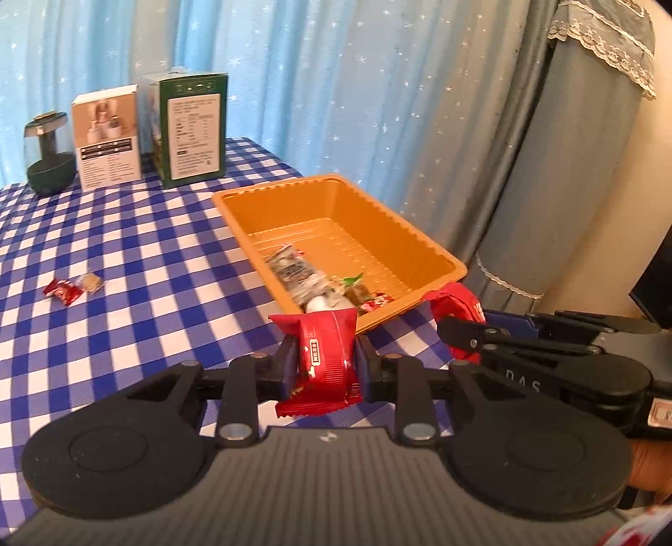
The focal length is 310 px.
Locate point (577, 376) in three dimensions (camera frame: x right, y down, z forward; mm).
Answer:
(99, 44, 89)

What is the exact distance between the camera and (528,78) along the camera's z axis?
0.827m

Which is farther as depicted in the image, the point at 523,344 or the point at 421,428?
the point at 523,344

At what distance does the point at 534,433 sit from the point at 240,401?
7.1 centimetres

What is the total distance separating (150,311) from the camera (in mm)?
299

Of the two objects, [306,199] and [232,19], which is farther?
[232,19]

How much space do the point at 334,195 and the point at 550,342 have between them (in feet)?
1.323

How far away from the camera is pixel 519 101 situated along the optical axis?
89.4 cm

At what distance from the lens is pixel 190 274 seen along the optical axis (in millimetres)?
354

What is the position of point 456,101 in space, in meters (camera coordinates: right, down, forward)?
(0.469, -0.596, 0.962)

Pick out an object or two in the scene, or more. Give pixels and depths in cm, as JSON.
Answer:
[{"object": "orange tray", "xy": [420, 240], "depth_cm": 37.5}, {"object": "checked tablecloth", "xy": [147, 235], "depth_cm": 39.4}, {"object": "red packet", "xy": [328, 357], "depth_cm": 13.3}]

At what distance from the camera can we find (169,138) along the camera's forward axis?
0.452m

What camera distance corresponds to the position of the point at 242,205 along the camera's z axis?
410mm

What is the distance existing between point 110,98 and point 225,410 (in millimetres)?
592

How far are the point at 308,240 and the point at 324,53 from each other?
613mm

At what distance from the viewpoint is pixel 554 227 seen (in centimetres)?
91.1

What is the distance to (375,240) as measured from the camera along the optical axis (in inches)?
16.95

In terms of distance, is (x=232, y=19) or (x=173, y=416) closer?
(x=173, y=416)
